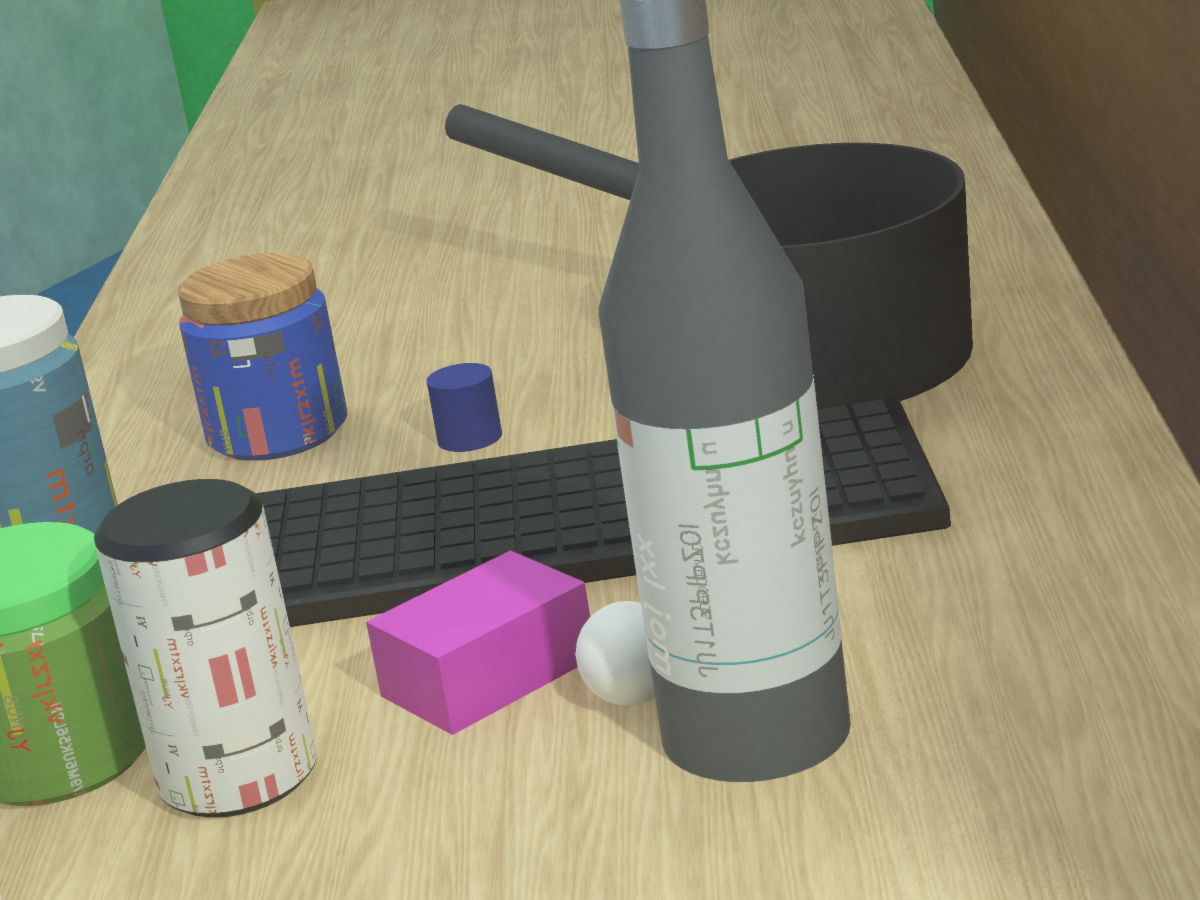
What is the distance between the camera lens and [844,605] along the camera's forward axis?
100.6 centimetres

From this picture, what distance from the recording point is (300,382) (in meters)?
1.226

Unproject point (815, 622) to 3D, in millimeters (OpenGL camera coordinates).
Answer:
(82, -65, -872)

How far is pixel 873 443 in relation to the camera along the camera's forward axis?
1.114 m

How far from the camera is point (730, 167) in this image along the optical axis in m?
0.823

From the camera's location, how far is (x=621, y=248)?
0.831 meters

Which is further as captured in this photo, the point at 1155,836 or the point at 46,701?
the point at 46,701

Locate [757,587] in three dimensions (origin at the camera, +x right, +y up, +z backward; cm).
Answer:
(5.8, -5.1, -85.4)

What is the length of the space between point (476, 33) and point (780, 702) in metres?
1.294

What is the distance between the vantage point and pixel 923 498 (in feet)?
3.474

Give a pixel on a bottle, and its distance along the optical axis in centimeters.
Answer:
(718, 436), 82.8 centimeters

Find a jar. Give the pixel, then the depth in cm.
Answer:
(261, 356), 121.2 cm

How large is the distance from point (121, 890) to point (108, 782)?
0.083 metres

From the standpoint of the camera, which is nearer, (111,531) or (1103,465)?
(111,531)

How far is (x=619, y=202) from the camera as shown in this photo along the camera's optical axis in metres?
1.565

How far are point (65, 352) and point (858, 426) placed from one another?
38.4 cm

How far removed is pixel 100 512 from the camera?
1.085 m

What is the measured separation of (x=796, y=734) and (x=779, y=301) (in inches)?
6.82

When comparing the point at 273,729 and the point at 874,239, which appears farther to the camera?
the point at 874,239
